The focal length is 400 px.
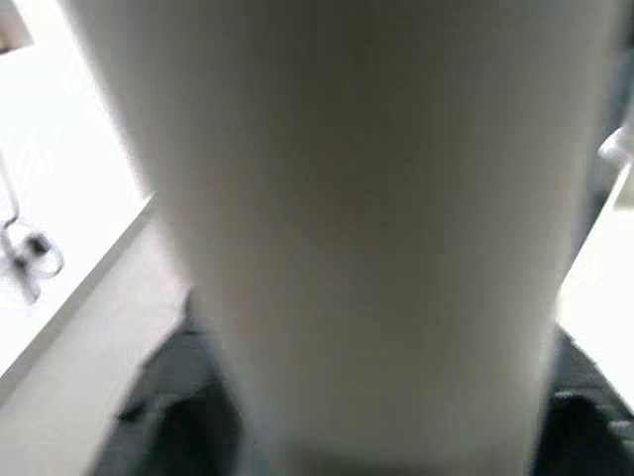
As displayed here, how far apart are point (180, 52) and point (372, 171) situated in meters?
0.026

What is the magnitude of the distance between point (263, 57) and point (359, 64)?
1.1 centimetres

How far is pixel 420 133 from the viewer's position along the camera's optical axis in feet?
0.151

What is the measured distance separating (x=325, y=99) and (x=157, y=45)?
0.066ft

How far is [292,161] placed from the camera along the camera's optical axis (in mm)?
50

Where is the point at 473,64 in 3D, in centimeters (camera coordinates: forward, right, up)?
(4.2, 1.7, 1.8)

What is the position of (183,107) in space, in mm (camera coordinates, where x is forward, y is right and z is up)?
(46, -15, 15)

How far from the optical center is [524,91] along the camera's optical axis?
0.145 ft

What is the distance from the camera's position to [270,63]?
0.045 meters

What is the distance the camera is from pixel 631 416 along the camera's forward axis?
0.058 metres

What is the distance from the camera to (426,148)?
1.79 inches

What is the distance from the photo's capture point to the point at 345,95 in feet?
0.152

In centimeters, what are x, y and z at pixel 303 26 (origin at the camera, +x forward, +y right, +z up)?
(4.4, -0.1, 2.3)

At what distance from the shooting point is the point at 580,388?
62 mm

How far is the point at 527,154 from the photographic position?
4.7cm
